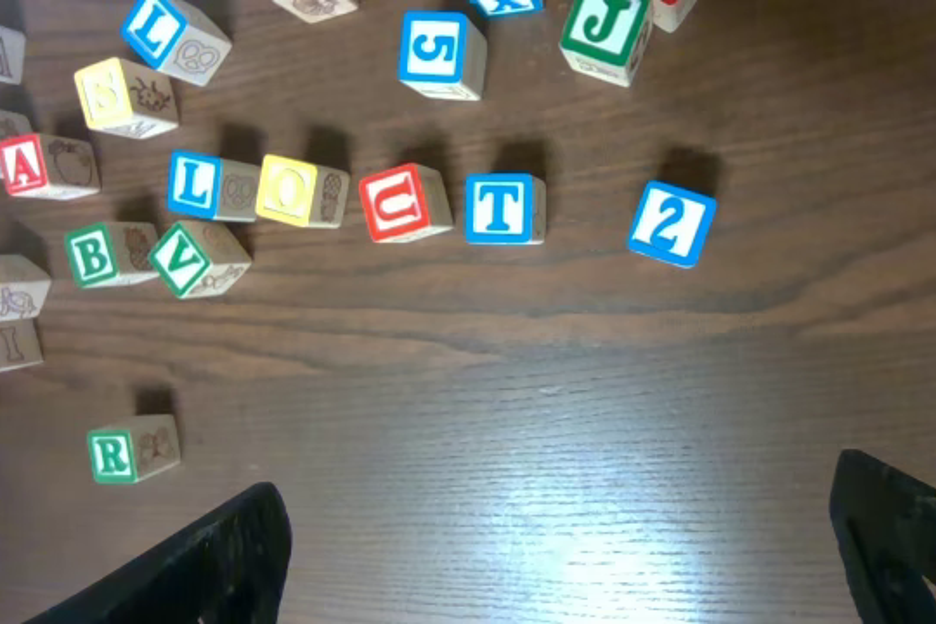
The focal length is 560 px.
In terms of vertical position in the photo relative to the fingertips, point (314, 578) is further down.
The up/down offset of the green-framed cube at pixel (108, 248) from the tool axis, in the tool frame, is 0.9 inches down.
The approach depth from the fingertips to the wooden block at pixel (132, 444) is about 6.9 inches.
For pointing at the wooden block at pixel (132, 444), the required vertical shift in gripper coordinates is down.
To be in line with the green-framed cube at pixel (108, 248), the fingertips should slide 9.1 inches left.
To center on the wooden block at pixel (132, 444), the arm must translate left.
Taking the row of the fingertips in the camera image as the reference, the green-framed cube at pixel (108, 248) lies above it.
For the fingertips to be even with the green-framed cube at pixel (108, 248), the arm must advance 8.2 inches.
